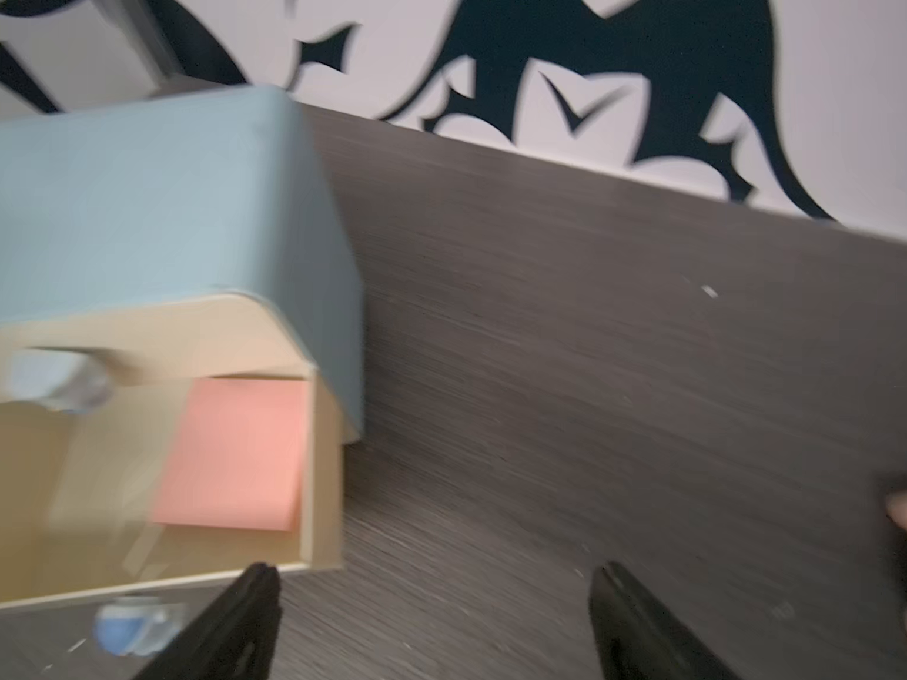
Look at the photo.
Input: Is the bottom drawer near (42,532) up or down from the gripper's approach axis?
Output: down
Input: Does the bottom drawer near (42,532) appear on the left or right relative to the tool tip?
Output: left
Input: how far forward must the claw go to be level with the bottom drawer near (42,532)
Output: 7.6 cm
